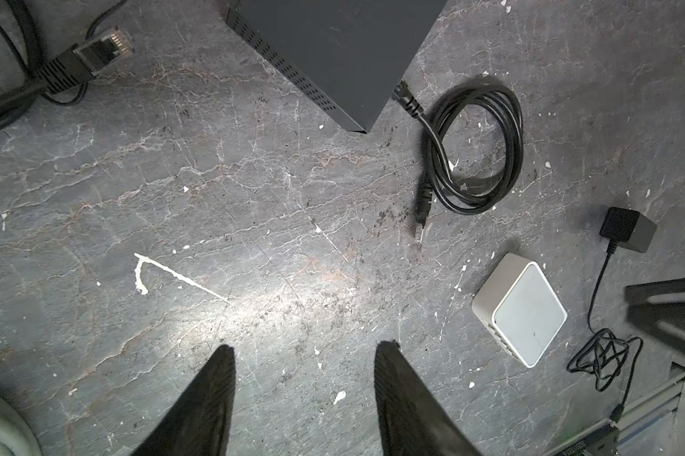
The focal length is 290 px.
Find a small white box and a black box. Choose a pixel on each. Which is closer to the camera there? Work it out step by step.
Small white box: at (516, 305), depth ≈ 27.5 cm
Black box: at (336, 14), depth ≈ 16.6 cm
Comparison: 16.6 < 27.5
Closer to the camera: black box
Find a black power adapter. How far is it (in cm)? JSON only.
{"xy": [629, 229], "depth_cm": 32.3}
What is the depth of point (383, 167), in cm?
22.4
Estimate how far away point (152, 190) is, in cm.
17.2
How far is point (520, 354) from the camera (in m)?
0.290
